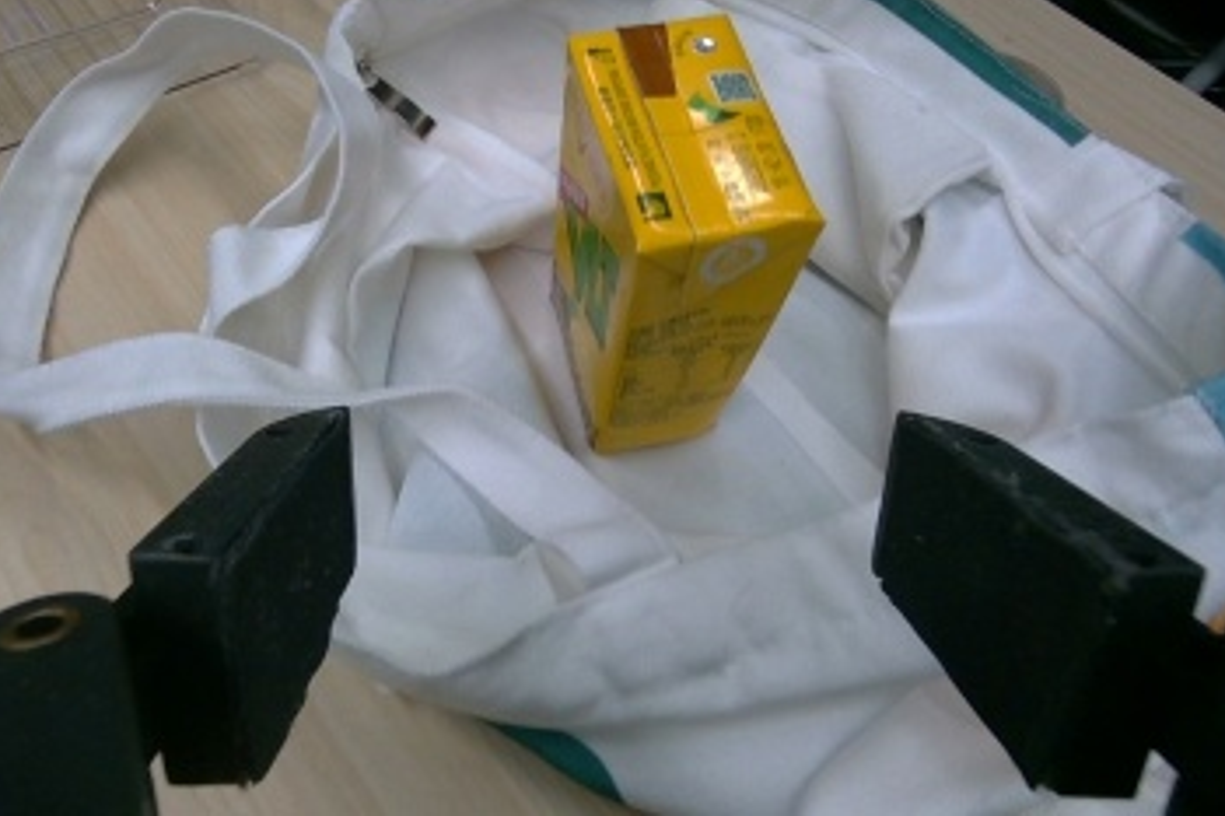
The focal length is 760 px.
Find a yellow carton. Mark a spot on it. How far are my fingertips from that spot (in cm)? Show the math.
Where the fingertips would meet: at (601, 440), depth ≈ 11.2 cm
Yellow carton: at (687, 218), depth ≈ 15.1 cm
Ahead = object depth − fingertip depth = 15.1 − 11.2 = 3.9 cm
Right of the fingertips ≈ 2.0 cm
Down from the fingertips ≈ -4.2 cm
Distance = √(ahead² + right² + down²) = √(3.9² + 2.0² + (-4.2)²) = 6.1 cm
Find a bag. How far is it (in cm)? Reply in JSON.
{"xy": [621, 600], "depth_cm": 17.6}
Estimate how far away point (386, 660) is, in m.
0.158
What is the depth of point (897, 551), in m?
0.095
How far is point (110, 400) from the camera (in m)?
0.181
